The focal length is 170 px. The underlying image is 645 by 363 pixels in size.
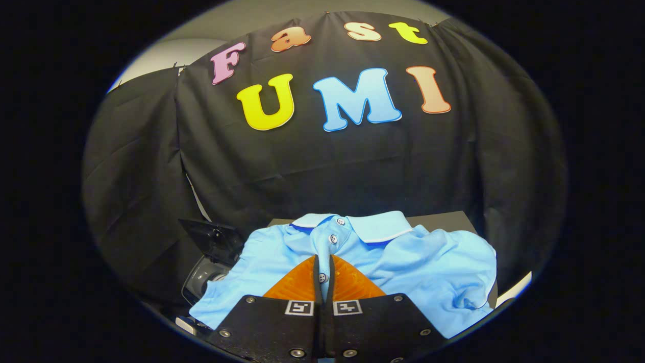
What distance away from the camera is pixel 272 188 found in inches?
34.46

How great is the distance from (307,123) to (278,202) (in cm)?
50.1

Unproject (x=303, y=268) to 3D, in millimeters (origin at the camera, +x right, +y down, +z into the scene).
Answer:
(-15, 77, 113)

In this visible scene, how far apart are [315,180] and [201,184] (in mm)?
702

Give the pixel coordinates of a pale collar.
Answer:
(377, 226)

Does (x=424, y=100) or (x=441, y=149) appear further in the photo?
(x=441, y=149)

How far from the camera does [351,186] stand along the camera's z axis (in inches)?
31.37

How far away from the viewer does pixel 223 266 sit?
0.445 metres

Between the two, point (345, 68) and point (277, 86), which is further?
point (277, 86)

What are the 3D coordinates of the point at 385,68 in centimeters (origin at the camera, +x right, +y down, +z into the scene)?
(27.2, -58.4, 53.6)

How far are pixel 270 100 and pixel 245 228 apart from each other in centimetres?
87.9

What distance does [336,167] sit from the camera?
0.781 meters

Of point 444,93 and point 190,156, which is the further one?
point 190,156

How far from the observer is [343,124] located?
0.699 metres

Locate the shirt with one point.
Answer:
(434,267)

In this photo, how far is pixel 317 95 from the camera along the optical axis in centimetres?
67.5

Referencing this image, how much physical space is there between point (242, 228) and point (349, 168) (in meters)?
0.783

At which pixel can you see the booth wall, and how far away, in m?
(354, 170), 0.766 m

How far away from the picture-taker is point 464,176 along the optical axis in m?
0.605

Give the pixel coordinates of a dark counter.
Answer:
(445,220)

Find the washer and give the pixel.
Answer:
(203,281)

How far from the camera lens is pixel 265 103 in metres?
0.725
